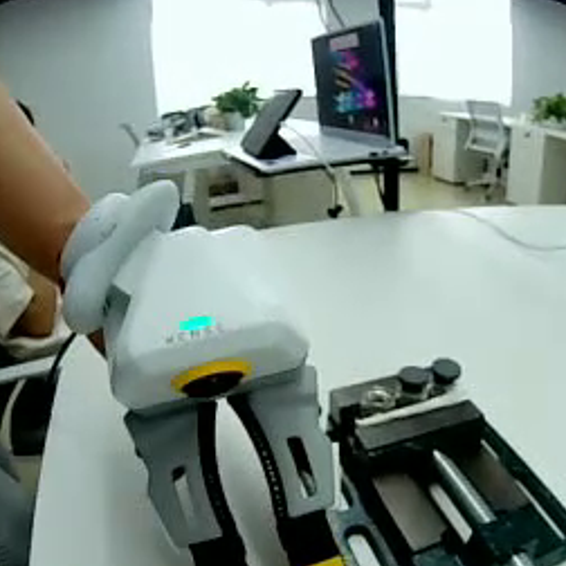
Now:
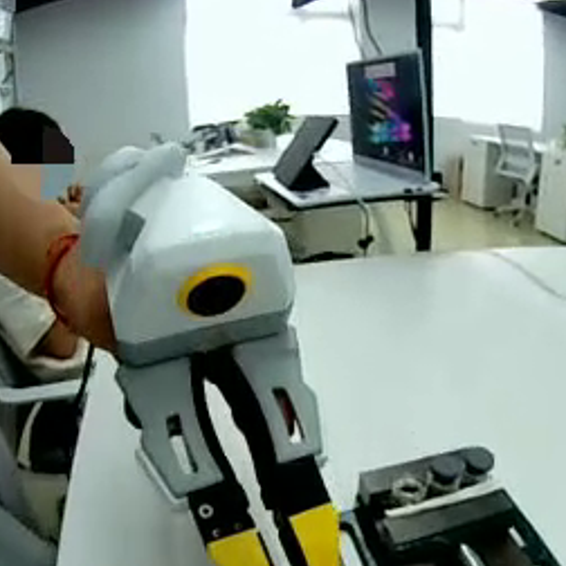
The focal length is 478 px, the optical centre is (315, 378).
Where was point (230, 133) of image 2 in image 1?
[198, 118]
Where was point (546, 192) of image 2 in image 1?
[517, 164]
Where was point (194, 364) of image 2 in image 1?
moved
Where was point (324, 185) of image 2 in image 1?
[291, 152]
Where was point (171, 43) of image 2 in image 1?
[137, 31]
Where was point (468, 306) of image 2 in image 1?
[435, 257]
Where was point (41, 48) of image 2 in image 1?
[8, 43]
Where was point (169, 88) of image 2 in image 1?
[136, 75]
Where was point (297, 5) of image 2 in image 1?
out of view
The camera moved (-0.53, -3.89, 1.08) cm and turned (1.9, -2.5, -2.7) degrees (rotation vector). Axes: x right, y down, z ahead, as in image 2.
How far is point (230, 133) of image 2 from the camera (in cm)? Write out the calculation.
Match in image 1: (198, 118)
Lens distortion: too large to triangulate
Depth by eye ≈ 292.0 cm
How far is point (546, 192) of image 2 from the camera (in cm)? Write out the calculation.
Match in image 1: (517, 164)
Lens distortion: too large to triangulate
Depth by eye ≈ 306.3 cm
